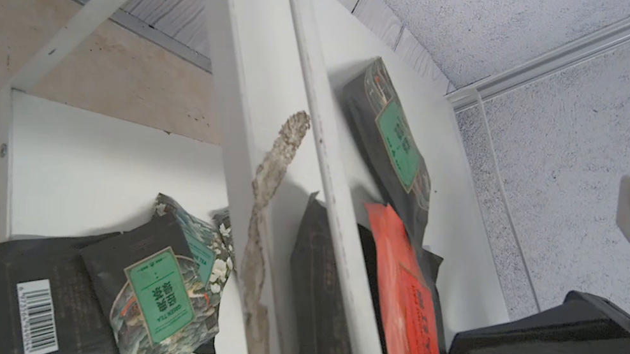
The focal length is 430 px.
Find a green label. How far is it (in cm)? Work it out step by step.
Pixel: (155, 277)
Endpoints: (148, 258), (176, 332)
Size in pixels = √((176 - 148)² + (332 - 258)²) = 79 px
Actual size ≈ 4.9 cm
Depth = focal length × actual size / size in pixels = 430 × 4.9 / 79 = 26.7 cm
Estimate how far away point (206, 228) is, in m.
0.333
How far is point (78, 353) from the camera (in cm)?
23.2
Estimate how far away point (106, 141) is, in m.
0.286
